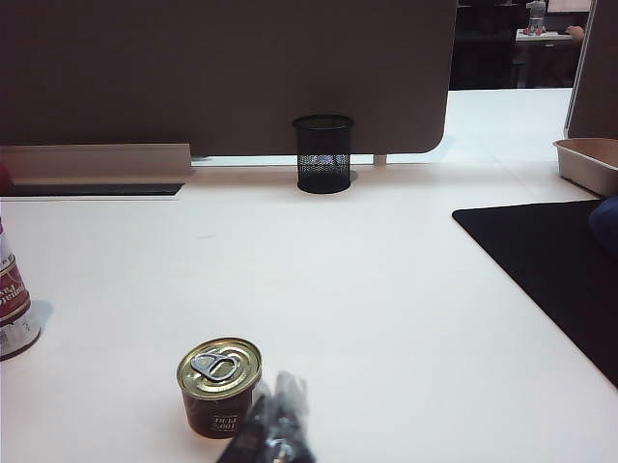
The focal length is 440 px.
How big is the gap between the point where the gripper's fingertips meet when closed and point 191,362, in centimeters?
21.2

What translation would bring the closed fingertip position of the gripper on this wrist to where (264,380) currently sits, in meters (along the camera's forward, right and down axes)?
(0.226, -0.028, 0.073)

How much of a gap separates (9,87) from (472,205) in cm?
75.1

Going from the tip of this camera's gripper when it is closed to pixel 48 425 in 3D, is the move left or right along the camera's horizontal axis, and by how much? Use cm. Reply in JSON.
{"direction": "left", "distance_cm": 16.7}

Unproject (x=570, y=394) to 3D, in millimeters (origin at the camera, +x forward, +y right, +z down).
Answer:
(302, 175, 113)

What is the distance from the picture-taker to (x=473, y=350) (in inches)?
13.53

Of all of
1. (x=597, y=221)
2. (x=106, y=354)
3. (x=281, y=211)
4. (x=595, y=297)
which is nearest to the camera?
(x=106, y=354)

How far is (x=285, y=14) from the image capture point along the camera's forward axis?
2.123 ft

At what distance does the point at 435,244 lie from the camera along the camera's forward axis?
0.501m

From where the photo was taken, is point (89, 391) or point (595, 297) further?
point (595, 297)

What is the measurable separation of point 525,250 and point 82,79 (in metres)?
0.694

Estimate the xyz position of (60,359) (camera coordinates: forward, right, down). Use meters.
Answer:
(0.349, -0.201, 0.102)

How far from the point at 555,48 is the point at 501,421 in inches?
160.83

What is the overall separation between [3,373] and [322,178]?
44.0 centimetres

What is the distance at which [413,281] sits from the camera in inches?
17.09

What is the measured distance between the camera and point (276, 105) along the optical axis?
28.02 inches

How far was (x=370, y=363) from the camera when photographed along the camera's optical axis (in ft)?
1.099

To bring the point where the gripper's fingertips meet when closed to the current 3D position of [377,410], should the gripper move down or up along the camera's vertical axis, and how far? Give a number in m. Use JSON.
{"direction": "down", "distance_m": 0.084}

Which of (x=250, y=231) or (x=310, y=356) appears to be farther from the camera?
(x=250, y=231)

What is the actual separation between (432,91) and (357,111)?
0.119 metres

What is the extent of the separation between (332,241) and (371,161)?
0.313m

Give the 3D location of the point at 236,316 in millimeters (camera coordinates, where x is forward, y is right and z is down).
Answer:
(391, -70, 77)

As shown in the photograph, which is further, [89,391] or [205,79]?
[205,79]

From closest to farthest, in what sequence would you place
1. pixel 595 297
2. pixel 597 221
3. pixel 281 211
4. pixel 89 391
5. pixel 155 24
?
1. pixel 89 391
2. pixel 595 297
3. pixel 597 221
4. pixel 281 211
5. pixel 155 24

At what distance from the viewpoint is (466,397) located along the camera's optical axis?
30.2 cm

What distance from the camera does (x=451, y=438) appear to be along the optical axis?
27.4 cm

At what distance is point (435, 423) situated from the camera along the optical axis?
0.284 m
